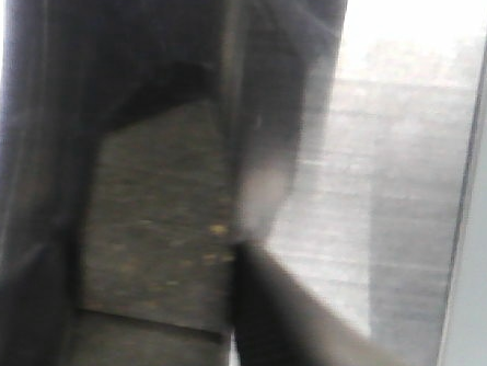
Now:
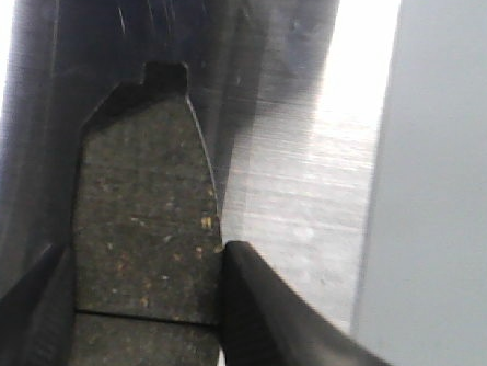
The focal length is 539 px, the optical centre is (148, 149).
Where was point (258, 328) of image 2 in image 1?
on the gripper
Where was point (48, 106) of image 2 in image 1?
[13, 156]
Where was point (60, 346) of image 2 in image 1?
on the gripper
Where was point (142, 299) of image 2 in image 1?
moved
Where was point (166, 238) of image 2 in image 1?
moved
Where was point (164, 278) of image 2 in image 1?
moved
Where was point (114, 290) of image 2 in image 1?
moved
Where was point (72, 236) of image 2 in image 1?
on the gripper
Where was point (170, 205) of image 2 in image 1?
moved
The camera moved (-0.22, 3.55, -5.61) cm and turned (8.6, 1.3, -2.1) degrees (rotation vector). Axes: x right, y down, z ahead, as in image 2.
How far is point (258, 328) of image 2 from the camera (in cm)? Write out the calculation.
In image 1: it moves with the camera, so can't triangulate
Depth by eye ≈ 9.0 cm
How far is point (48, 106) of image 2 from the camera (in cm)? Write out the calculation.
In image 1: (13, 156)
Lens distortion: small
With the camera's turn undone = (13, 156) rotated by (-8.6, -1.3, 2.1) degrees = (-4, 233)
Shift in y = 233 − 106 = 127 px
Pixels from centre = 233 − 149 = 84 px
Depth = (focal length × move down − pixels from centre × move ahead) / shift = (539 × 3.55 − 84 × (-5.61)) / 127 = (1913.45 − (-471.24)) / 127 = 2384.69 / 127 = 18.8 cm
